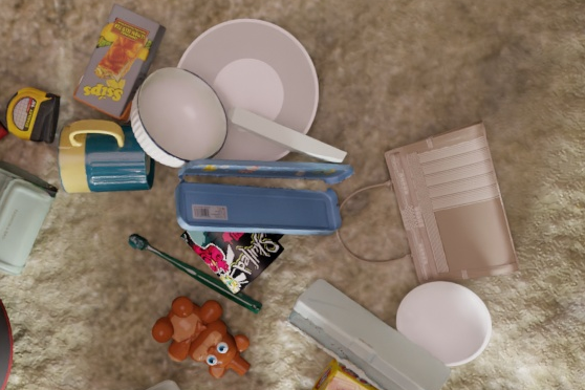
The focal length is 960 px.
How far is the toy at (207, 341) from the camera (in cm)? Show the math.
Endpoints: (152, 336), (247, 337)
Physical size ≈ 11.9 cm
Size in pixels = sqrt((247 - 152)^2 + (337 - 336)^2) = 95 px
Distance = focal length * physical size / size in pixels = 960 * 11.9 / 95 = 120.3 cm
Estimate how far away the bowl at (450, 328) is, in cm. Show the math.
Endpoints: (407, 293), (485, 349)
Physical size ≈ 11.5 cm
Size in pixels = sqrt((485 - 407)^2 + (349 - 293)^2) = 96 px
Distance = focal length * physical size / size in pixels = 960 * 11.5 / 96 = 115.0 cm
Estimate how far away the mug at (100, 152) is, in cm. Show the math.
Endpoints: (58, 161), (154, 161)
Physical size ≈ 11.5 cm
Size in pixels = 154 - 58 = 96 px
Distance = focal length * physical size / size in pixels = 960 * 11.5 / 96 = 115.0 cm
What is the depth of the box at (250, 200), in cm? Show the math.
Endpoints: (174, 194), (337, 199)
Physical size ≈ 18.8 cm
Size in pixels = sqrt((337 - 174)^2 + (199 - 194)^2) = 163 px
Distance = focal length * physical size / size in pixels = 960 * 18.8 / 163 = 110.7 cm
